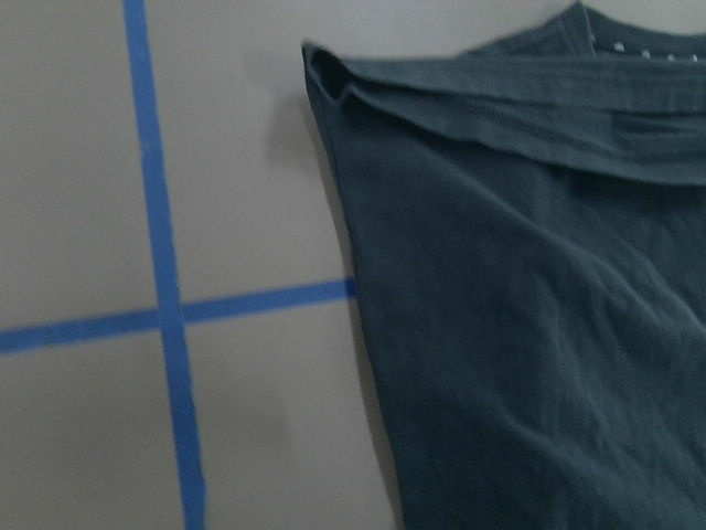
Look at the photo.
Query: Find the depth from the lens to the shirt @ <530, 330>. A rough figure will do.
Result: around 23 centimetres
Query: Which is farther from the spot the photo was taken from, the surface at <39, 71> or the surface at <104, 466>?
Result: the surface at <39, 71>
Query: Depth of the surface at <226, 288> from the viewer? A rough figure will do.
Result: around 23 centimetres
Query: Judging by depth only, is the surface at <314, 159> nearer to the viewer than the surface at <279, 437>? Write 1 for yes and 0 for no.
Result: 0
